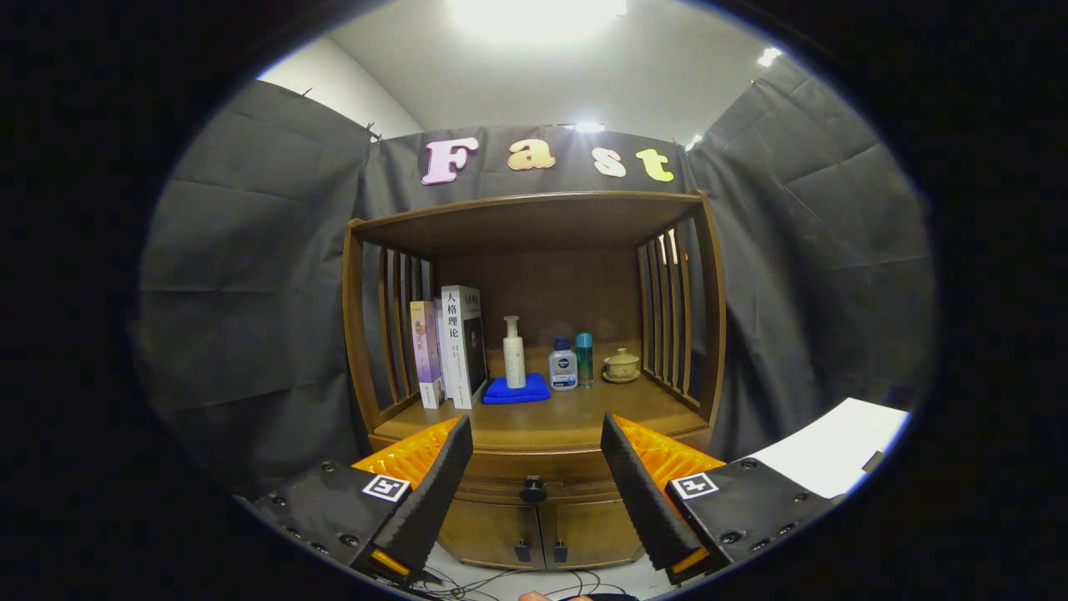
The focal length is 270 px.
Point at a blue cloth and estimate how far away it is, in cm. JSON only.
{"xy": [502, 395], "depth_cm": 50.5}
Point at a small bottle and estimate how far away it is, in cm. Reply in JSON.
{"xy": [561, 357], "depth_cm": 55.7}
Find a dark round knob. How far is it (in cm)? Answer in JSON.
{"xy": [531, 493], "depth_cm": 28.8}
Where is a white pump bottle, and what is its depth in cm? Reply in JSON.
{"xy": [513, 343], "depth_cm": 56.8}
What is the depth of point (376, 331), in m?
0.85
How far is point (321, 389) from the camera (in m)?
0.65
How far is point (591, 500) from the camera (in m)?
0.31
